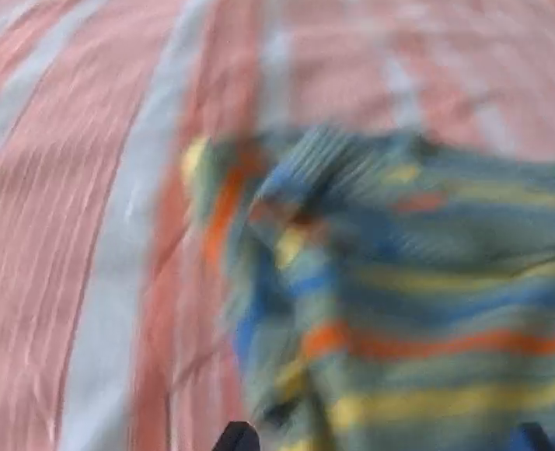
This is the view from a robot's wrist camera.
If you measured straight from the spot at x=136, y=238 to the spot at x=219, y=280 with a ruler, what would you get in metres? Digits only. 0.043
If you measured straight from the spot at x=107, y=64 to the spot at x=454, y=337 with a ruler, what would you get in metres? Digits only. 0.280
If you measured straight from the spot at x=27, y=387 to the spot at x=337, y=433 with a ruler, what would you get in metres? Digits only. 0.114
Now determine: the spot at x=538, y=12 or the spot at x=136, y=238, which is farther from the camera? spot at x=538, y=12
